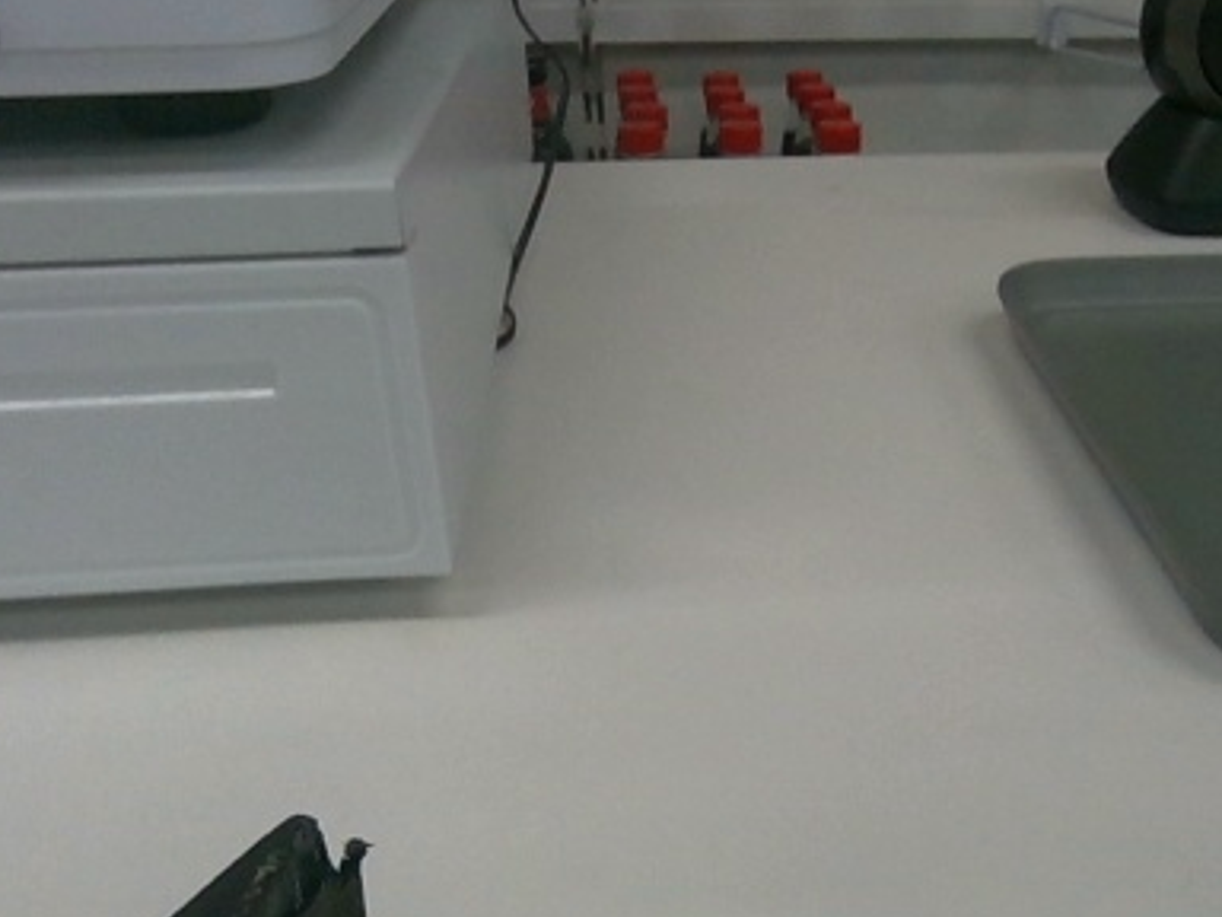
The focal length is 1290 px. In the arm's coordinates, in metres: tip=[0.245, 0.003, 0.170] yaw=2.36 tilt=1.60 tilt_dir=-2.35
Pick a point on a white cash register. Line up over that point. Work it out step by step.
White cash register: at (49, 176)
Where the gripper would land: below the picture
Offset right in the picture ≈ -0.153 m
Offset up in the picture ≈ 0.202 m
Picture right, in the arm's axes = (cos(yaw), sin(yaw)) = (cos(2.36), sin(2.36)) = (-0.710, 0.704)
Picture up, in the arm's axes = (-sin(yaw), cos(yaw)) = (-0.704, -0.710)
Move = offset right · picture right + offset up · picture up = -0.153 · (-0.710, 0.704) + 0.202 · (-0.704, -0.710) = (-0.034, -0.251) m
Target = tip + move = (0.245, 0.003) + (-0.034, -0.251) = (0.211, -0.248) m
Distance to move = √((-0.034)² + (-0.251)²) = 0.253 m
Lined up before the move (within 0.02 m)? 0.253 ≥ 0.02, so no
